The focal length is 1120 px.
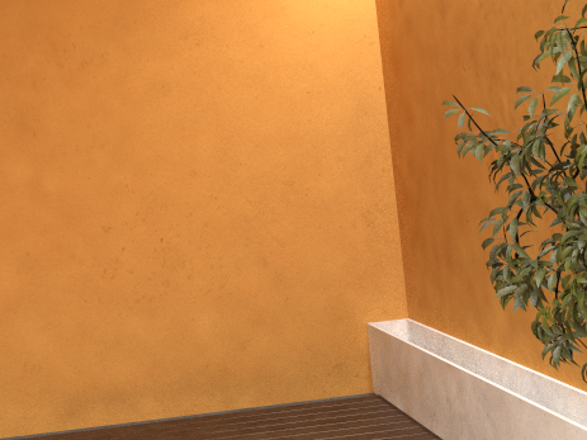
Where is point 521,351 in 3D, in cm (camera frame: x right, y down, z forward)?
(98, 57, 507)

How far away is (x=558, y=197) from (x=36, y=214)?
3.57 metres

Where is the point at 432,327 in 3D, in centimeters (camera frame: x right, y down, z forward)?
(75, 58, 627)

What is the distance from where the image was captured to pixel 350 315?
21.8 feet

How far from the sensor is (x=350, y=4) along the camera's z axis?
6.57 metres

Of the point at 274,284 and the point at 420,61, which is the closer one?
the point at 420,61

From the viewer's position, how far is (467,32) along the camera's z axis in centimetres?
522

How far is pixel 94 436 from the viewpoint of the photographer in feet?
19.9

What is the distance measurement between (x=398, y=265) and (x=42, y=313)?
6.80ft

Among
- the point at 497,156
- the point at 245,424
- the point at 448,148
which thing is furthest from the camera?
the point at 245,424

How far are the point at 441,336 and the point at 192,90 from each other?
194 cm

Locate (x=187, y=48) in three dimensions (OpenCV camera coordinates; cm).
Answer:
(-61, -98, 639)

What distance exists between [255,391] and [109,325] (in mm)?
917

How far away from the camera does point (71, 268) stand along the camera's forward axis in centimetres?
631

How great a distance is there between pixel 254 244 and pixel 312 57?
113cm

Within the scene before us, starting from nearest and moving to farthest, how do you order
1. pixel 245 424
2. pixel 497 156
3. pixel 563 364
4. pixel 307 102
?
pixel 563 364, pixel 497 156, pixel 245 424, pixel 307 102

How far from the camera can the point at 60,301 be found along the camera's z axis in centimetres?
630

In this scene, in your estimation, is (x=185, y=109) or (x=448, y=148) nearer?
(x=448, y=148)

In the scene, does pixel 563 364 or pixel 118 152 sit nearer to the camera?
pixel 563 364

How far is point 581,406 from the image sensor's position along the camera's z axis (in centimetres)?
450

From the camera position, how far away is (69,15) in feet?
20.5

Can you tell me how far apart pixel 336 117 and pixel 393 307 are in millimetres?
1153

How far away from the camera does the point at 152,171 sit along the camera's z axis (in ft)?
20.9
